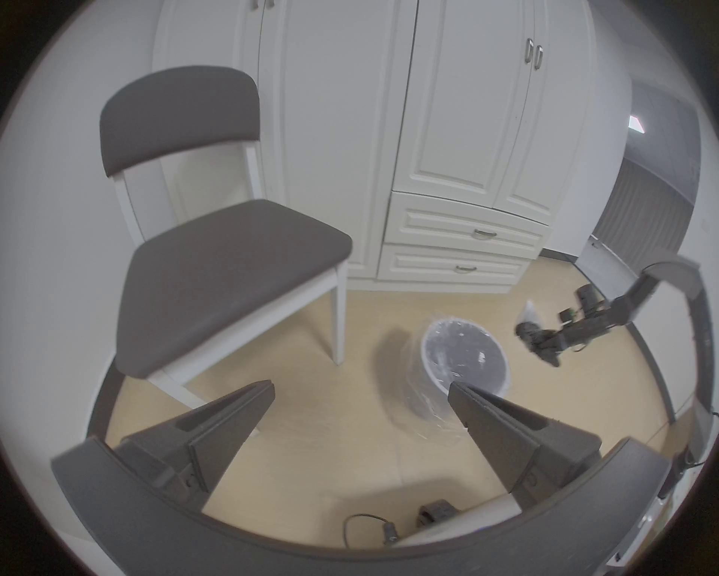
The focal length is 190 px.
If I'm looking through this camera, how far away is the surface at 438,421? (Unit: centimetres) 35.3
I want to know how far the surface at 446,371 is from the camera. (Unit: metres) 0.512
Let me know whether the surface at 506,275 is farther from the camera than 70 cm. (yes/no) Yes.
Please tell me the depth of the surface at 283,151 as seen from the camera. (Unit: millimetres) 465
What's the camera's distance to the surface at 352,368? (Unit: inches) 23.7
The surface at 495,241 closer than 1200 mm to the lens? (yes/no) Yes.
